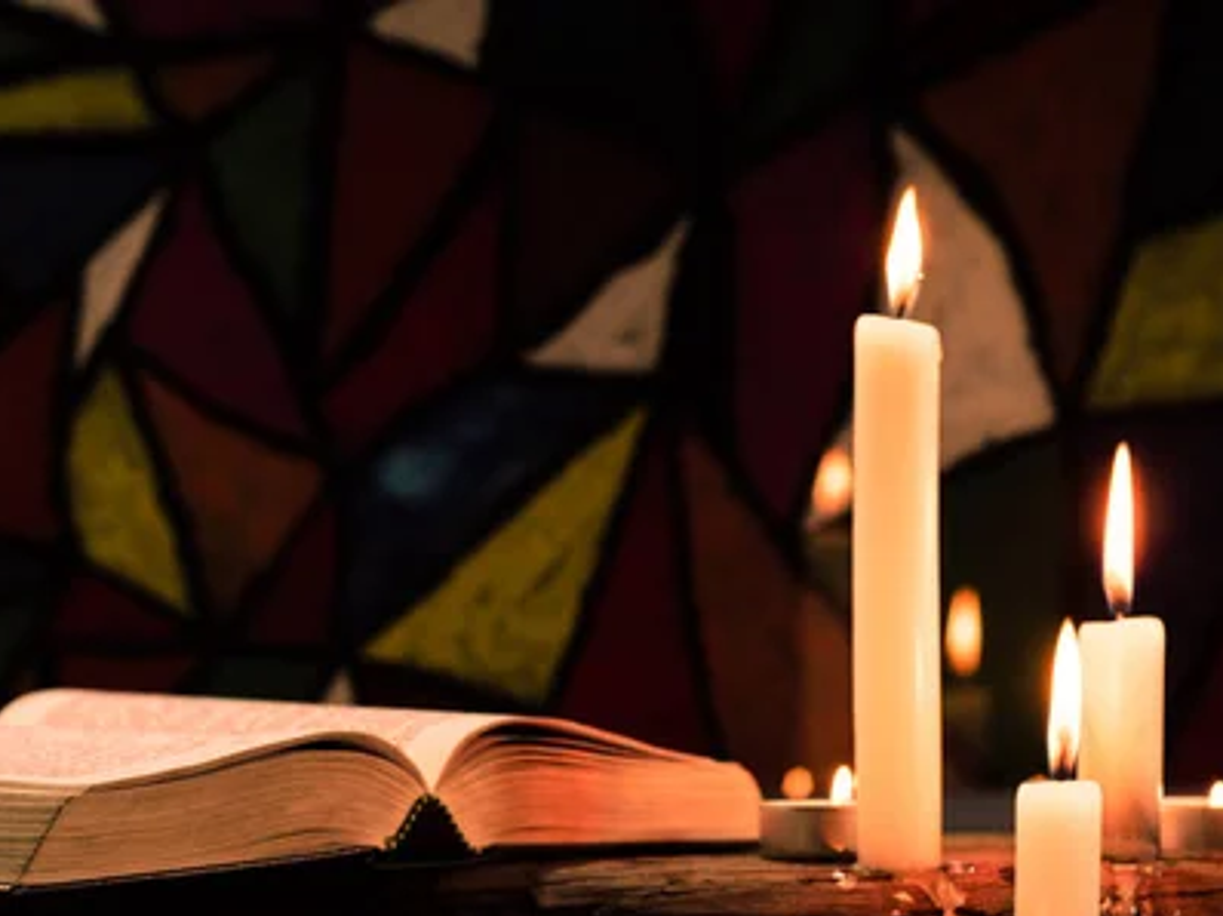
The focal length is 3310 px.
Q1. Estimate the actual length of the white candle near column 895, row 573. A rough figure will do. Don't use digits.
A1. fifteen centimetres

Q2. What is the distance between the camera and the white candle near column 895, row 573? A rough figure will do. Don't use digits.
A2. seventy-six centimetres

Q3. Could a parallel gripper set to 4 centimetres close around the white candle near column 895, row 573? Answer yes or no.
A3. yes

